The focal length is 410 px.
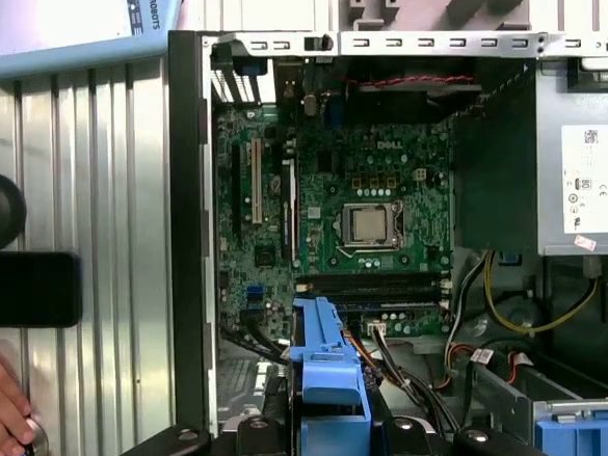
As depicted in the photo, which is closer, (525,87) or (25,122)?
(525,87)

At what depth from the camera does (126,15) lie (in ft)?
1.331

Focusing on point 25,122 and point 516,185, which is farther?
point 25,122

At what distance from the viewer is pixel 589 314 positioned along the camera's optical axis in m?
0.376

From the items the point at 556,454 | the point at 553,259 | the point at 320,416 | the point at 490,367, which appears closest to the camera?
the point at 320,416

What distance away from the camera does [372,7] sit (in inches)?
17.17

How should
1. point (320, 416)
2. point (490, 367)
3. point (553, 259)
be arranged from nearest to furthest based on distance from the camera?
point (320, 416) < point (490, 367) < point (553, 259)

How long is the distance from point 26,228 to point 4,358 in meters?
0.143

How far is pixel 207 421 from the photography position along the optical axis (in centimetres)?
27.2

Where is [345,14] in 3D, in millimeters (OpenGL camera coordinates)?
(44, 227, -438)

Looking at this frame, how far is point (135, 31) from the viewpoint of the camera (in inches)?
15.96

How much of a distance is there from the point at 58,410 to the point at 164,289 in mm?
175

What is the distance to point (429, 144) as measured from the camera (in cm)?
43.5

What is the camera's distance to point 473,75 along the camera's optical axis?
0.299 m

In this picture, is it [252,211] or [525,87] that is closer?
[525,87]

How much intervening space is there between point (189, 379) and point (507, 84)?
0.329 meters

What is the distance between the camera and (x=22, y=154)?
1.426 feet

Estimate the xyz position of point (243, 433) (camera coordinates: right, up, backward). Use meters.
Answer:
(-0.015, -0.052, -0.101)

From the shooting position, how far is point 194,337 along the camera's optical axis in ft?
0.881

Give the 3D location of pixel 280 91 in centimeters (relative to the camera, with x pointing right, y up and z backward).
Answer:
(-2.3, 12.7, -38.5)

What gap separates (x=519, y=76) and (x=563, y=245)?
132 mm

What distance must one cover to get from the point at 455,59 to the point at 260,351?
282 millimetres

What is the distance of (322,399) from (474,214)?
325 millimetres
